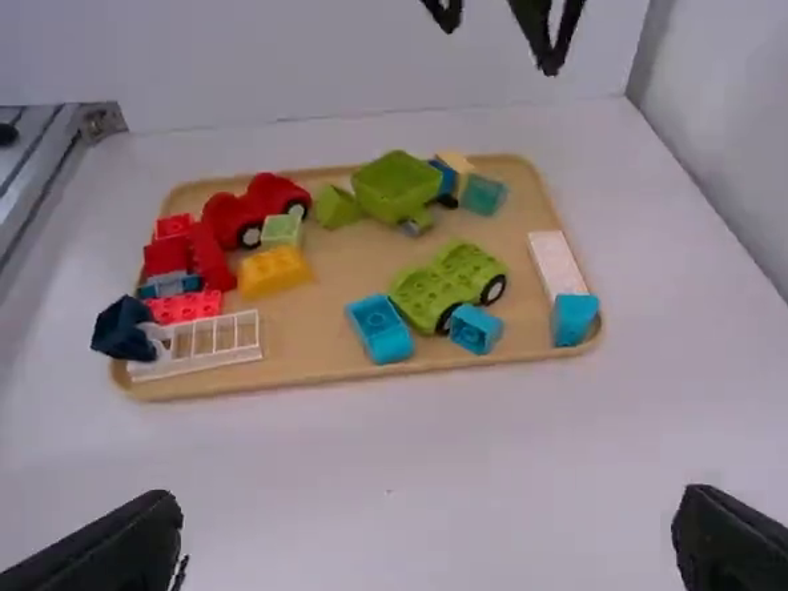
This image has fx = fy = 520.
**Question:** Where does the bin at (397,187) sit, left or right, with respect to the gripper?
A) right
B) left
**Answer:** B)

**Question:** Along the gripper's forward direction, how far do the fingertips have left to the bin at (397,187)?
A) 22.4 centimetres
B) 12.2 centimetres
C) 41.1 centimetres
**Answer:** C)

